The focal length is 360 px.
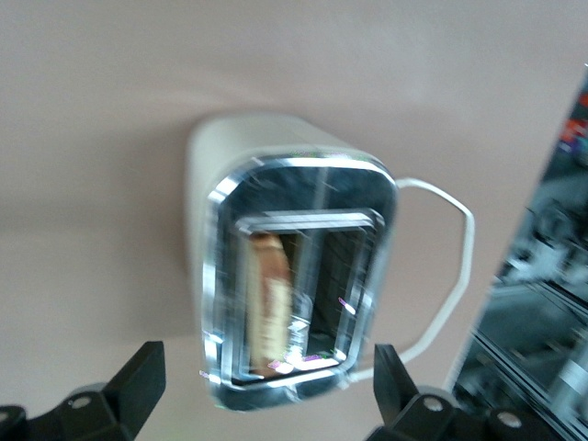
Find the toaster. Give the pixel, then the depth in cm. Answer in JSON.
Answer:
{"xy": [299, 266], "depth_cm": 27.7}

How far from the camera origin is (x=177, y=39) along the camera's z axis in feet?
1.107

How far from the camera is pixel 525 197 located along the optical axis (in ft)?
1.972

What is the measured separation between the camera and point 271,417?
24.69 inches

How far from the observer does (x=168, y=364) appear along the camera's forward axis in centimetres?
49.9

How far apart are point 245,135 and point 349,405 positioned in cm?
60.5

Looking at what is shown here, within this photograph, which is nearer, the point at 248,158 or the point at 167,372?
the point at 248,158

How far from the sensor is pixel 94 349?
17.62 inches

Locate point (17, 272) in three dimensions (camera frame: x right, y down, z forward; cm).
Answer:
(-29.8, 5.4, 37.7)

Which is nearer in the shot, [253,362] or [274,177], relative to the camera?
[274,177]

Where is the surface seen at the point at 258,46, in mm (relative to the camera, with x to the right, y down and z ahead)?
(-39, -181, 364)

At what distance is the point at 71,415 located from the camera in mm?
98

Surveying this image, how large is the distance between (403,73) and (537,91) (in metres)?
0.237

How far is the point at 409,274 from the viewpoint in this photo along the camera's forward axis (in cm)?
58.4

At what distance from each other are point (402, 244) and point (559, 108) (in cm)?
31.8

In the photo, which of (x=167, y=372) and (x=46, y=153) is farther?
(x=167, y=372)

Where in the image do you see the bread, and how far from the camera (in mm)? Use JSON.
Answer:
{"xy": [268, 303], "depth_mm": 249}

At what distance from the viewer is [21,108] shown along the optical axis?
319 millimetres

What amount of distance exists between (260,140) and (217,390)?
0.704ft
